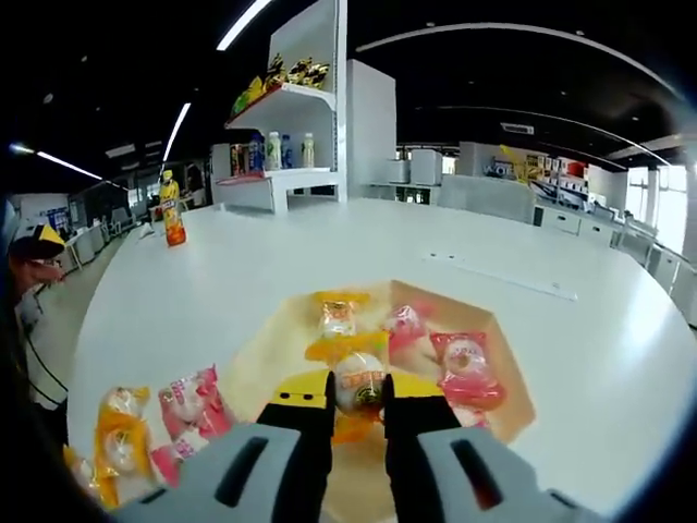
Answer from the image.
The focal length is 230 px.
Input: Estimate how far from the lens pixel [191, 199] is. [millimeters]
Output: roughly 4128 millimeters
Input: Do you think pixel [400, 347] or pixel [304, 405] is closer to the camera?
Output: pixel [304, 405]
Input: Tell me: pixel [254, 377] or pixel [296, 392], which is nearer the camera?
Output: pixel [296, 392]
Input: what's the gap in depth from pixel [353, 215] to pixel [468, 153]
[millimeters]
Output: roughly 4723 millimeters
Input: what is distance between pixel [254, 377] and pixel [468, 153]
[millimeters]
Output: roughly 7013 millimeters
